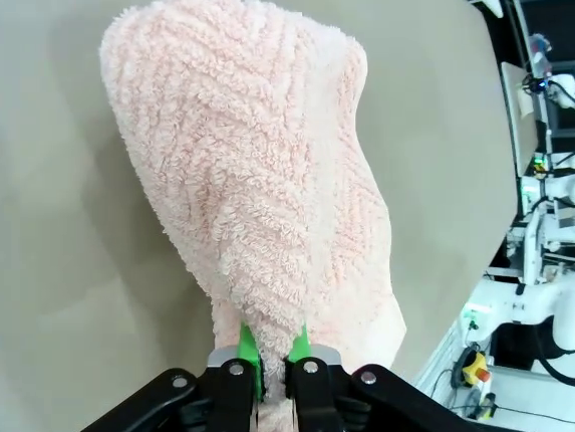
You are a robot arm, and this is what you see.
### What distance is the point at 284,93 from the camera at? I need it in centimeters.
11.8 cm

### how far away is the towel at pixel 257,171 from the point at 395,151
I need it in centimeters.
31.1 cm

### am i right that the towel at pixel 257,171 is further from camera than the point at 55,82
no

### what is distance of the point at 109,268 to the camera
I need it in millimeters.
179 mm

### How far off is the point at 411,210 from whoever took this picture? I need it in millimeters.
419 mm

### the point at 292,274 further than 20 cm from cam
no

